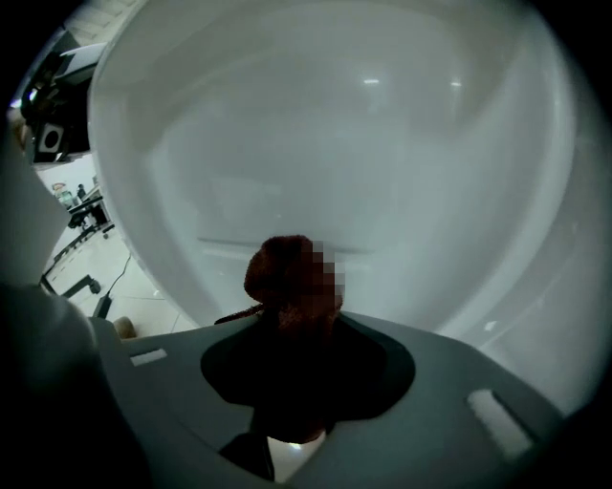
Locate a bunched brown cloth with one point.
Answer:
(287, 277)

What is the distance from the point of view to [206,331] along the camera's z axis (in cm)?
5.4

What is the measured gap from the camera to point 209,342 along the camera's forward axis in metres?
0.047

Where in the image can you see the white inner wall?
(364,162)
